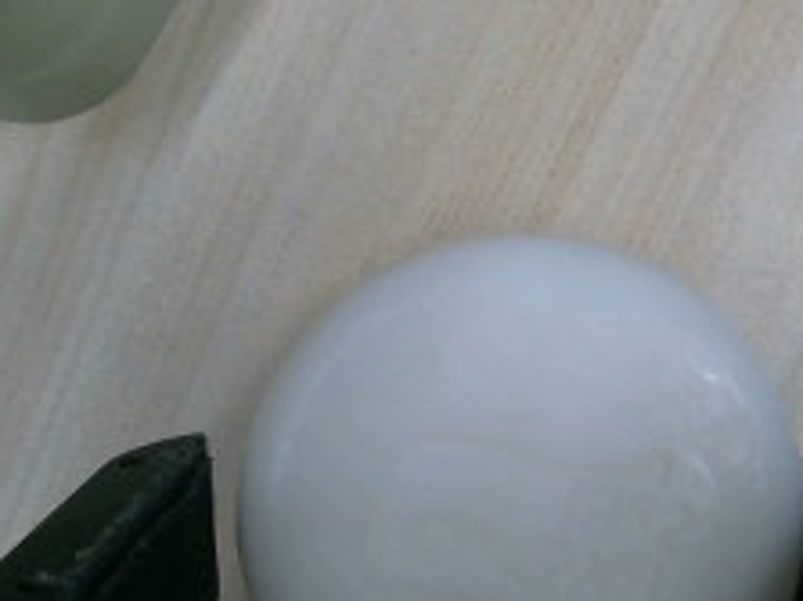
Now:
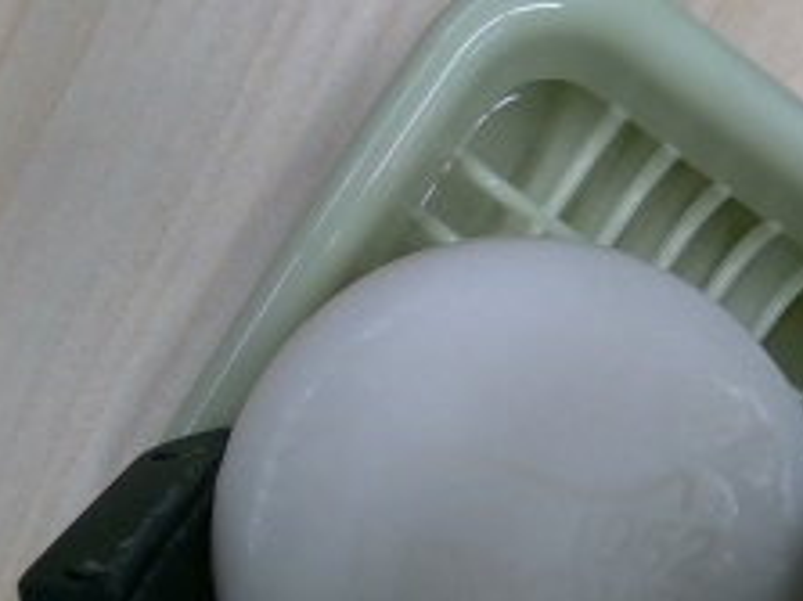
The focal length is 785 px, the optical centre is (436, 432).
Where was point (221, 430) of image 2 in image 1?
on the gripper
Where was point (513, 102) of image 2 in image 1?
out of view
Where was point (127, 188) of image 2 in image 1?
out of view
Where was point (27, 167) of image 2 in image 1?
out of view
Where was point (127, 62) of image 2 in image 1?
out of view
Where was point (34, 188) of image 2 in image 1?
out of view
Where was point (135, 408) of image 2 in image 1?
out of view
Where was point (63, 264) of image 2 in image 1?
out of view
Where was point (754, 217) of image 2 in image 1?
out of view
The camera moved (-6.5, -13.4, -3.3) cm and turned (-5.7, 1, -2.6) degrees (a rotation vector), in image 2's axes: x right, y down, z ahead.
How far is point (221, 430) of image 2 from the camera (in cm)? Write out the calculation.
In image 1: it moves with the camera, so can't triangulate
Depth ≈ 8.9 cm
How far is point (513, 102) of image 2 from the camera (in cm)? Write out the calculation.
In image 1: out of view, so can't triangulate
Depth ≈ 11.3 cm
